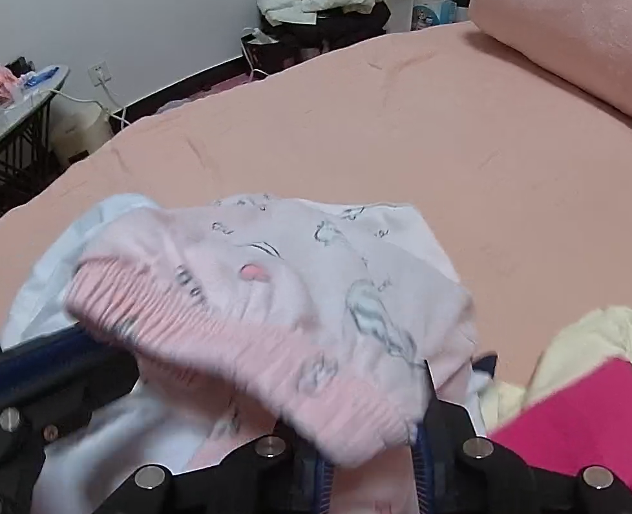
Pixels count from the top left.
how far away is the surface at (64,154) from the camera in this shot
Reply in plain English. It's about 1228 mm away.
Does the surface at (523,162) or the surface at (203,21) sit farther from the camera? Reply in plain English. I think the surface at (203,21).
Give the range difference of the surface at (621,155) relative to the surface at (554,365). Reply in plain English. The surface at (621,155) is 185 mm farther back.
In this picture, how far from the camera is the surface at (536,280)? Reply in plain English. About 310 mm from the camera.
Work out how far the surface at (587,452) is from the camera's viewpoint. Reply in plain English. 161 mm, roughly.
